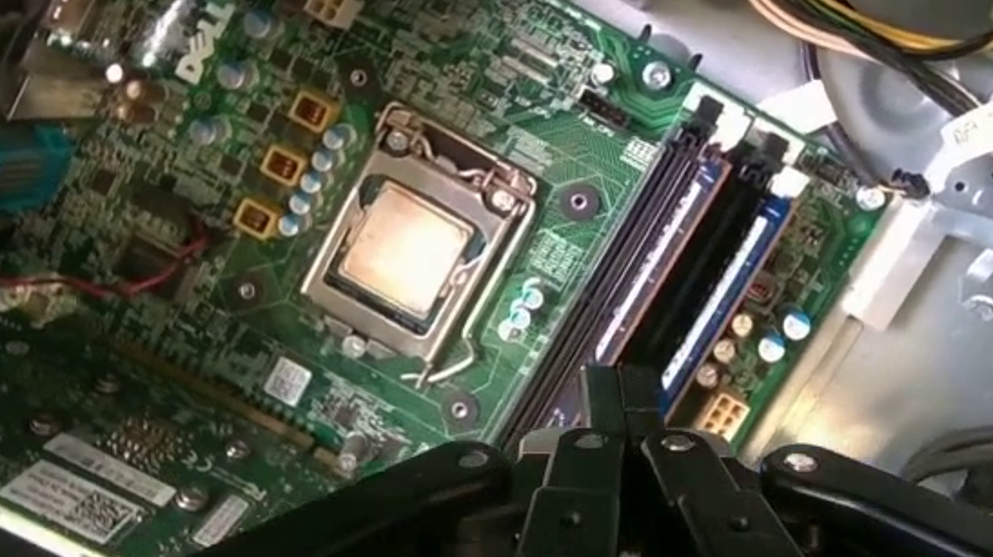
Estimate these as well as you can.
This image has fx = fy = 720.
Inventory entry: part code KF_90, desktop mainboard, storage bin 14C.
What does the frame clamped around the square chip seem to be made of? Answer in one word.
Metal

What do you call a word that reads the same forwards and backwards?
A palindrome

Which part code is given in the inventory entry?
The part code given is KF_90.

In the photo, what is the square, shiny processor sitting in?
A socket on the green circuit board

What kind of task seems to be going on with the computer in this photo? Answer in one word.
Servicing

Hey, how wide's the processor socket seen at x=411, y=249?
51 mm

